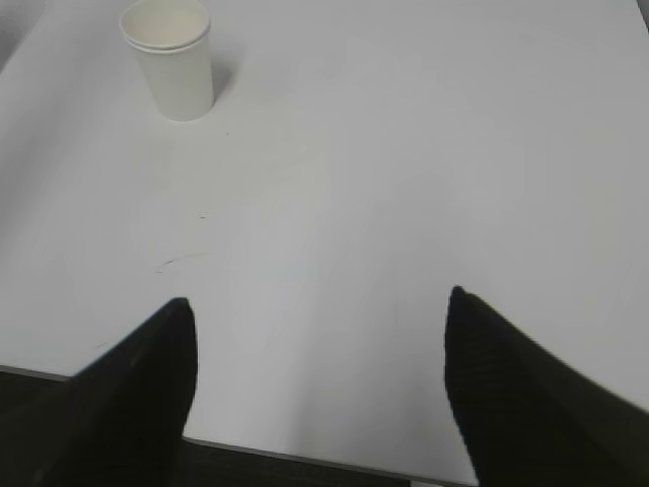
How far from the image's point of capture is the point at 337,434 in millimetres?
321

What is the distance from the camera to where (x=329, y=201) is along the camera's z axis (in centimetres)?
42.6

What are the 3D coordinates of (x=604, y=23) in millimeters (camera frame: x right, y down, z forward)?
(323, -234, 583)

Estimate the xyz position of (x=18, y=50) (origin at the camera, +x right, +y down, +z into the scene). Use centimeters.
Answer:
(-31.8, -18.1, 51.8)

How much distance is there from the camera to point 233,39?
0.55 meters

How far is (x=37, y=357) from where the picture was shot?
34.2 centimetres

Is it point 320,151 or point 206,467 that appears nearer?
point 206,467

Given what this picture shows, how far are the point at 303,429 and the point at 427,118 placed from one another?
1.017ft

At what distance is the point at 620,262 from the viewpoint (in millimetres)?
401

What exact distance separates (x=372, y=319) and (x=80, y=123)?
325 millimetres

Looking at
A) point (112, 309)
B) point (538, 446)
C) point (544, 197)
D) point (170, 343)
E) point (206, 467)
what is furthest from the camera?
point (544, 197)

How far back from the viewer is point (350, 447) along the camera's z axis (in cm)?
31.7

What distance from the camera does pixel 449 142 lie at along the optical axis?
47.0 cm

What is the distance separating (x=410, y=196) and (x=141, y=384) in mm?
364

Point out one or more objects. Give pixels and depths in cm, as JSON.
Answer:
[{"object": "cup", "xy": [170, 56], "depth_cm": 40.8}]

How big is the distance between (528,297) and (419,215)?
0.11 m

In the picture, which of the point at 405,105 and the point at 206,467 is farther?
the point at 405,105

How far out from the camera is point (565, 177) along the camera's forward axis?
45.0 cm
